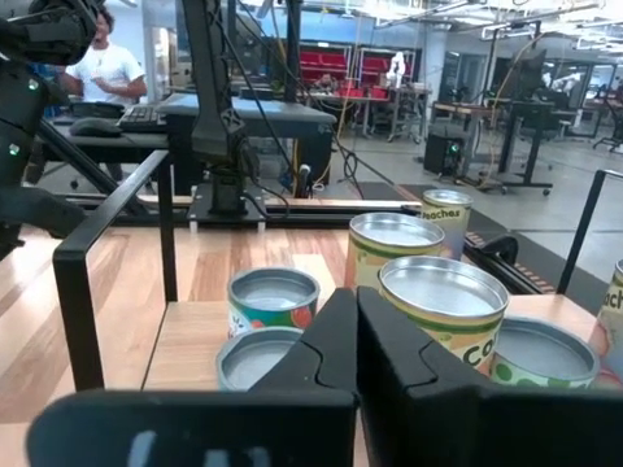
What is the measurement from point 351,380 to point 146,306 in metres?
0.45

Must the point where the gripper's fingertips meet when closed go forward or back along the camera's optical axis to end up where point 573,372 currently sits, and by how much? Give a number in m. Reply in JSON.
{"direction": "forward", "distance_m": 0.134}

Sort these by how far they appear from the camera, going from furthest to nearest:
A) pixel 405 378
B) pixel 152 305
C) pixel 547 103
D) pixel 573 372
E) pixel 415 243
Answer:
pixel 547 103 → pixel 152 305 → pixel 415 243 → pixel 573 372 → pixel 405 378

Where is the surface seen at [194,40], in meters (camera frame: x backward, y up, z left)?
(-0.564, 0.261, 0.159)

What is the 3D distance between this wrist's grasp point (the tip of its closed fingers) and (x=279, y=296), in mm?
205

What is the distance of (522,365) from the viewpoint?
247 mm

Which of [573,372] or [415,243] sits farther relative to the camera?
[415,243]

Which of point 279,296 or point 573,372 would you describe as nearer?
point 573,372

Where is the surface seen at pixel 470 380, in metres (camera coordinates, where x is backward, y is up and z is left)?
(-0.060, -0.021, -0.023)

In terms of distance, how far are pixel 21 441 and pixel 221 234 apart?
0.42m

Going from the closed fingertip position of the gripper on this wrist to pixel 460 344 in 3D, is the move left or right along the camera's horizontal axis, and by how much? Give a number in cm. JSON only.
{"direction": "right", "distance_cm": 6.5}

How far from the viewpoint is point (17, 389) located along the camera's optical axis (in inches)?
13.05

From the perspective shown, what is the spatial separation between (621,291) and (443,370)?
0.27 meters

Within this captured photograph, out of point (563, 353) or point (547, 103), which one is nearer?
point (563, 353)

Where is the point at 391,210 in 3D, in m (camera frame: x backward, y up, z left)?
(-0.813, 0.044, -0.154)

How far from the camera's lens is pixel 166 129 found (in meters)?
1.07

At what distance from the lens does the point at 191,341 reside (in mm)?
331

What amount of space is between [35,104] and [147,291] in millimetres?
237

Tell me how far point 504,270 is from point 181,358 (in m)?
0.47

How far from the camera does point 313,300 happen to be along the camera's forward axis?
0.29m

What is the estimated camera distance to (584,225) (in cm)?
43.8

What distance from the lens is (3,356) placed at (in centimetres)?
36.8

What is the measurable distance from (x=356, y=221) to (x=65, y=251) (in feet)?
0.70

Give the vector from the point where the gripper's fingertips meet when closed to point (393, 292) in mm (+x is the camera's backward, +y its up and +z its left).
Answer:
(-111, -12, -33)

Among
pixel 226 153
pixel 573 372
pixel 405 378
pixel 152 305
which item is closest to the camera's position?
pixel 405 378

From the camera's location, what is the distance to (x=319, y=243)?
66.7 cm

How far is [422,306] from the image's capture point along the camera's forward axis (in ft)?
0.69
